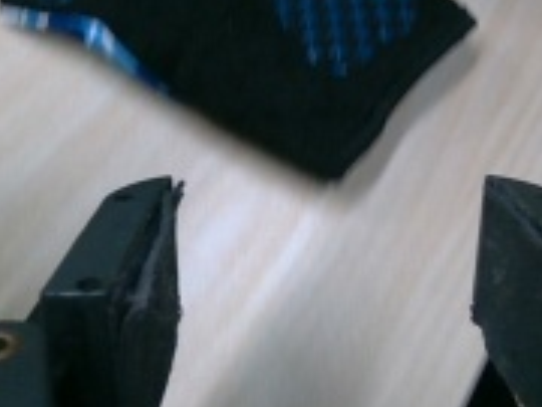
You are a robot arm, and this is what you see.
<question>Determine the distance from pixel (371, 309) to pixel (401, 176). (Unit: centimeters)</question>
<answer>roughly 3.6 cm</answer>
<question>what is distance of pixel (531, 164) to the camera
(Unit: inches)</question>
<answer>roughly 6.4 in</answer>
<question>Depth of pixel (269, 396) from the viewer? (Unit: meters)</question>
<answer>roughly 0.131 m</answer>
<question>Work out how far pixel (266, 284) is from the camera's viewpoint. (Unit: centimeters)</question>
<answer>roughly 14.4 cm</answer>
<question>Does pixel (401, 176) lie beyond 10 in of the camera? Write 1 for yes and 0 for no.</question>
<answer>0</answer>
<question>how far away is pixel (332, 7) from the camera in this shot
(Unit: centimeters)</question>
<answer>roughly 17.6 cm</answer>
